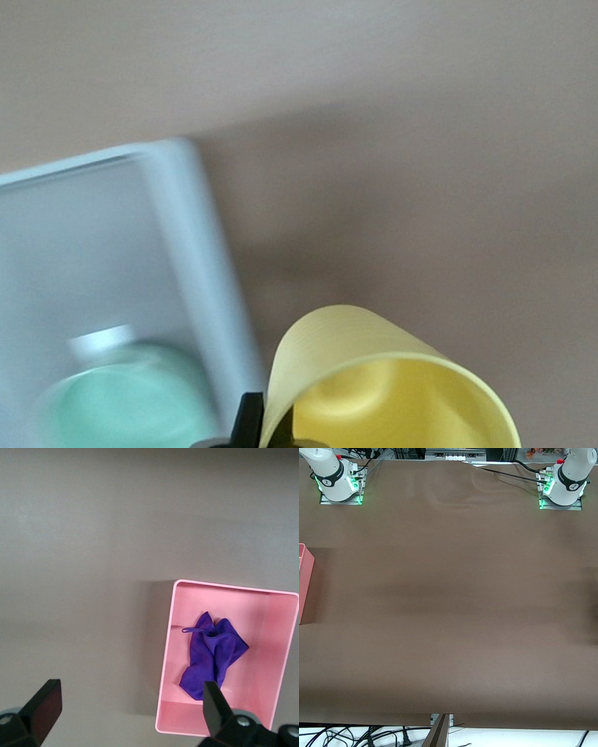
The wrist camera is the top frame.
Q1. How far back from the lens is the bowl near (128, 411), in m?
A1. 0.366 meters

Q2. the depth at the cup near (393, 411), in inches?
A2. 8.3 inches

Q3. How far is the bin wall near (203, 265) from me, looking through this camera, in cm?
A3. 33.3 centimeters

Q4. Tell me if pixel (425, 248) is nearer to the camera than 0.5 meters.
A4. yes

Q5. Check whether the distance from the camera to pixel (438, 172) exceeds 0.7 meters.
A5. no

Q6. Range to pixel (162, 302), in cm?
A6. 34.2 centimeters

